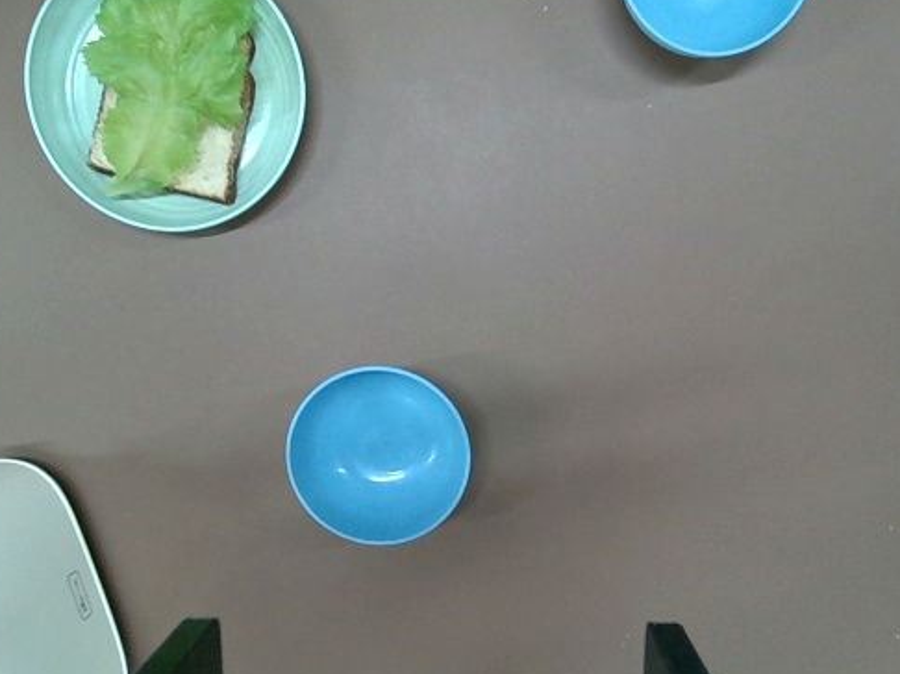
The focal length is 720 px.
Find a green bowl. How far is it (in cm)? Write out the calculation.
Location: (62, 91)
Edge pixels: (25, 87), (304, 87)
Size in the image = 304 - 25 = 279 px
Real size ≈ 19.8 cm
Depth = focal length · real size / size in the image = 720 · 19.8 / 279 = 51.1 cm
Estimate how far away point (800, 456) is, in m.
0.581
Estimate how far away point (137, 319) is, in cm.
55.9
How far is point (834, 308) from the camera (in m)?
0.563
